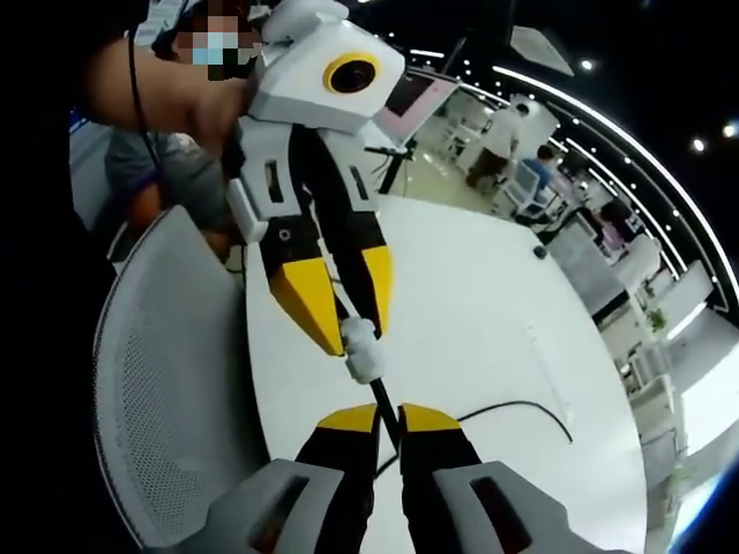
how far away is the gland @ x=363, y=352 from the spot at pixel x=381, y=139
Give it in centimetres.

61 cm

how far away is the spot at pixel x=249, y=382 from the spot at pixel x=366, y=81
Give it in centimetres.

36 cm

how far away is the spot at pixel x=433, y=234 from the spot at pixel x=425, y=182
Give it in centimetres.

249 cm

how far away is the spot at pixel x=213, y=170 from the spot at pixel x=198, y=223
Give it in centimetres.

16 cm

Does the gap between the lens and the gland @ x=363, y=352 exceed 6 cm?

Yes

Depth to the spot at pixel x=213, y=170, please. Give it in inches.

20 in

